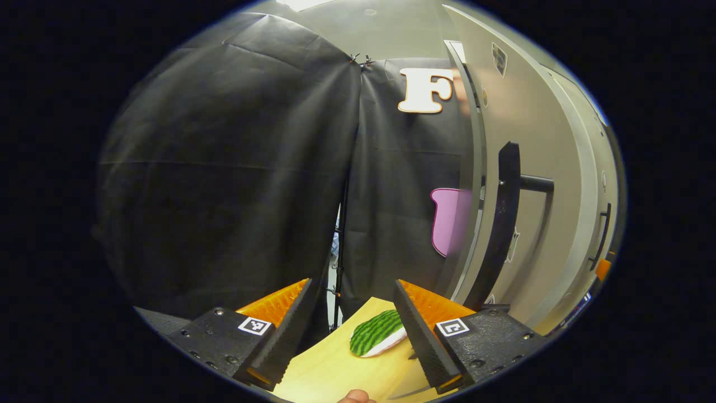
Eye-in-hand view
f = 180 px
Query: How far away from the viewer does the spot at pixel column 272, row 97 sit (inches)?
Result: 13.1 inches.
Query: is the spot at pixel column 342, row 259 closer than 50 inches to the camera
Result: Yes.
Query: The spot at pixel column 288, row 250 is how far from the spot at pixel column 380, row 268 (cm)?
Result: 44.3 centimetres.
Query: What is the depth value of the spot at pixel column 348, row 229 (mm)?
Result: 711 millimetres.
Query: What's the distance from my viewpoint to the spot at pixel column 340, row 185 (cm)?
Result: 63.0 centimetres.
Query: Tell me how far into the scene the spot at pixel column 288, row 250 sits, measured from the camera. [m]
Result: 0.455 metres.
